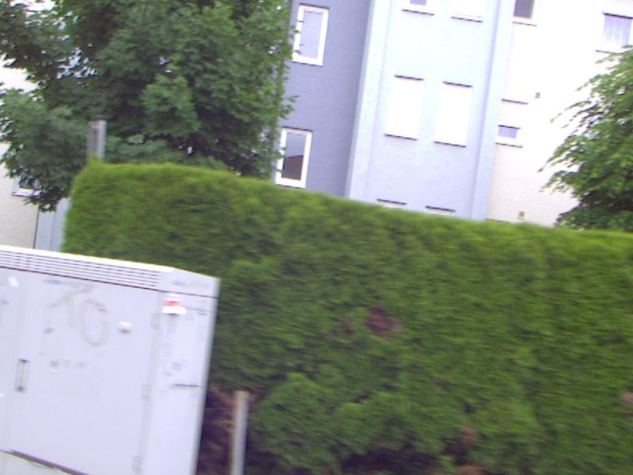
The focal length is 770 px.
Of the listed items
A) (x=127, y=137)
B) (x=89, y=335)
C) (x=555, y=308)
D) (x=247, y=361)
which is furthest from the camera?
(x=127, y=137)

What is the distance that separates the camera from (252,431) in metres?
4.89

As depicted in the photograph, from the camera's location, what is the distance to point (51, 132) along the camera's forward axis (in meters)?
9.59

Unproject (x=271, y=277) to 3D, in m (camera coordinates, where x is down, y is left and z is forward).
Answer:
(0.24, 0.28, 4.68)

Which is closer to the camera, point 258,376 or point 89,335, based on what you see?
point 89,335

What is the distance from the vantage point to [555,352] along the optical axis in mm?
5123

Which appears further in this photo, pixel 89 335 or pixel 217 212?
pixel 217 212

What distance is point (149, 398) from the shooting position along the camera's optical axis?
395cm

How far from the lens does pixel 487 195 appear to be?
18146 mm

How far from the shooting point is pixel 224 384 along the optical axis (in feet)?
15.6

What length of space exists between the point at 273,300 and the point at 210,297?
460 mm

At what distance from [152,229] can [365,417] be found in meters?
1.75

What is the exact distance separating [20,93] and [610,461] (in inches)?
287

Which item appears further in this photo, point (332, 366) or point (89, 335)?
point (332, 366)

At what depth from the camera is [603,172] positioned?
41.9 feet

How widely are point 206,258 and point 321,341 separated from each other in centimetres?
87

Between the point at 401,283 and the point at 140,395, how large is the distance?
1.79 meters

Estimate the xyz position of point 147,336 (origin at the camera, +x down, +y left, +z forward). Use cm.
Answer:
(51, 90, 401)

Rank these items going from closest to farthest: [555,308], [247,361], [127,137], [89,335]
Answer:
1. [89,335]
2. [247,361]
3. [555,308]
4. [127,137]

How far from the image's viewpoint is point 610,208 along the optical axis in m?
13.2

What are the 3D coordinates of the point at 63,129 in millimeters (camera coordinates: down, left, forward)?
(-1332, 3260, 9759)

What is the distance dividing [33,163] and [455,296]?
21.8ft

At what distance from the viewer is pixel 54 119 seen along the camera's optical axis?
942 cm
